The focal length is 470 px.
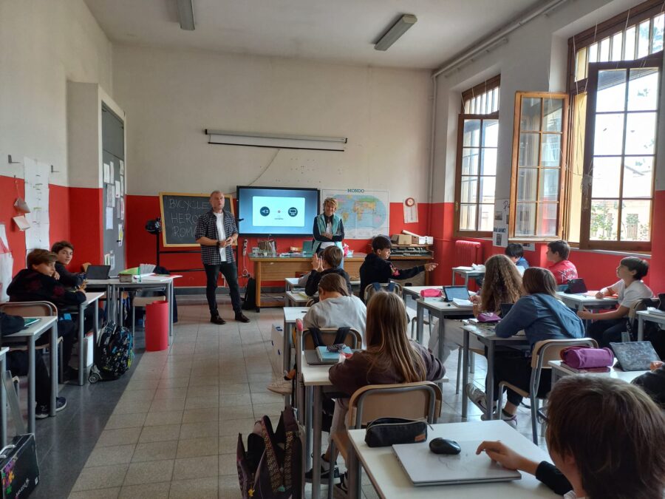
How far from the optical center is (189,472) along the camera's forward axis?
8.30 feet

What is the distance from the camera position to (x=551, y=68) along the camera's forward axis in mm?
5680

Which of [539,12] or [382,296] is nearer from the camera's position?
[382,296]

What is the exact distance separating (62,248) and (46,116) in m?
1.42

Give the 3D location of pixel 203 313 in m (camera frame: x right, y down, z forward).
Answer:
(-1.82, 0.90, 6.66)

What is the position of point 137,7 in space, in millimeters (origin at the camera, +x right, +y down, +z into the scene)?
(-2524, -3132, 6105)

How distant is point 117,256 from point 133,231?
2.85 feet

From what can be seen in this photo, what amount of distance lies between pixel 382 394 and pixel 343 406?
0.38 metres

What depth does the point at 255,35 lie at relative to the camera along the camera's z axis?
7.00 metres

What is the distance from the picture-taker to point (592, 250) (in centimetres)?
510

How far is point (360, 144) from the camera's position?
8.27 meters

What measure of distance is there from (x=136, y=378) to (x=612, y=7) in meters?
5.93

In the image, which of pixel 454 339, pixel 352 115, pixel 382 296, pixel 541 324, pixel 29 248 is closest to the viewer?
pixel 382 296

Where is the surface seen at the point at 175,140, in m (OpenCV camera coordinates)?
(-2.53, -1.75, 7.59)

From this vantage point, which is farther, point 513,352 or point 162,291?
point 162,291

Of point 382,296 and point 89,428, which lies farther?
point 89,428

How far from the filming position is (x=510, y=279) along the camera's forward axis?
3332mm

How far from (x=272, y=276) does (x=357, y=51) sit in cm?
384

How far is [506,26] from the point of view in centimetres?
643

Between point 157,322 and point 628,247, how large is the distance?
484 cm

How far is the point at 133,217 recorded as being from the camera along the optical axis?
7523 millimetres

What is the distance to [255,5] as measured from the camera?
19.7 feet

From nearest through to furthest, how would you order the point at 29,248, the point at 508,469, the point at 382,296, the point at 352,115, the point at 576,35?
1. the point at 508,469
2. the point at 382,296
3. the point at 29,248
4. the point at 576,35
5. the point at 352,115
